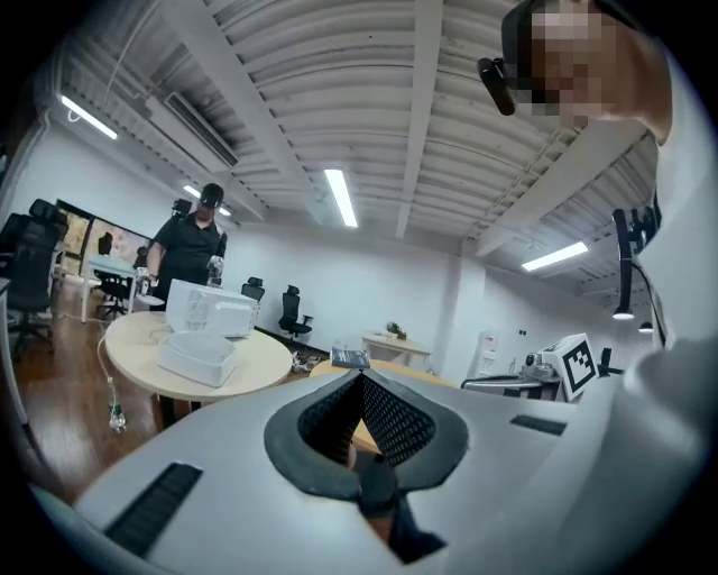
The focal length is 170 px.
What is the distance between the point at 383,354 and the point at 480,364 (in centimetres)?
193.2

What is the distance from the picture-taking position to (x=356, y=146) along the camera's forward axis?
5.816ft

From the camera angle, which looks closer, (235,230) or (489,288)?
(489,288)

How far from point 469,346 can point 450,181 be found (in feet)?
9.359

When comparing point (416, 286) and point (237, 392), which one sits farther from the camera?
point (416, 286)

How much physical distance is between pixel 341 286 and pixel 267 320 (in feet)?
6.291

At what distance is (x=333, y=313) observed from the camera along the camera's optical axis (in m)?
3.446

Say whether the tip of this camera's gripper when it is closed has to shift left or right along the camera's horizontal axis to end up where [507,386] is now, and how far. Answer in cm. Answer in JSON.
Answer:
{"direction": "right", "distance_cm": 18.9}

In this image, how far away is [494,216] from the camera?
2239mm

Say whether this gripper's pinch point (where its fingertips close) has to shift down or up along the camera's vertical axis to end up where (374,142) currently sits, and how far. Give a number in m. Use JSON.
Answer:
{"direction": "up", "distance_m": 1.798}

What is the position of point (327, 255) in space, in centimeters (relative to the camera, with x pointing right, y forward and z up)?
(-74.9, 363.8, 72.0)

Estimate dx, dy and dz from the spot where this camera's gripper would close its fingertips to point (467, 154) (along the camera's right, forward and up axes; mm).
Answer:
(1181, 1321, 1560)

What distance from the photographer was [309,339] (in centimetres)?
342.7

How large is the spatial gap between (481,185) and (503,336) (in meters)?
3.025

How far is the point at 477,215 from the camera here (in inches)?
93.63

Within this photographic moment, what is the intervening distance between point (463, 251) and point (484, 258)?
0.479 meters

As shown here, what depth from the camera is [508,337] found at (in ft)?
9.581

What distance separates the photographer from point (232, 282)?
385.6 centimetres

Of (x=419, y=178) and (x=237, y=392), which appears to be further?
(x=419, y=178)

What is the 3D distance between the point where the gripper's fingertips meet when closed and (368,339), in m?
2.300

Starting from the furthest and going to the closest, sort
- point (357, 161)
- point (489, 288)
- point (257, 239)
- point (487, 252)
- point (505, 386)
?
point (257, 239) → point (489, 288) → point (487, 252) → point (357, 161) → point (505, 386)

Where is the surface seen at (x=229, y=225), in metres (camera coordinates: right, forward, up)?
(-3.705, 3.920, 1.779)

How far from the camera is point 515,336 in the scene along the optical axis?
9.496 feet

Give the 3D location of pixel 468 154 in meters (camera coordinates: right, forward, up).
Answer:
(1.200, 1.424, 1.504)

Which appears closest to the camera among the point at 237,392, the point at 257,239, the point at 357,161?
the point at 237,392

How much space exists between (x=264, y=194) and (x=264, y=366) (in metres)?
4.036

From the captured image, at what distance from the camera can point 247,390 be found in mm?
490
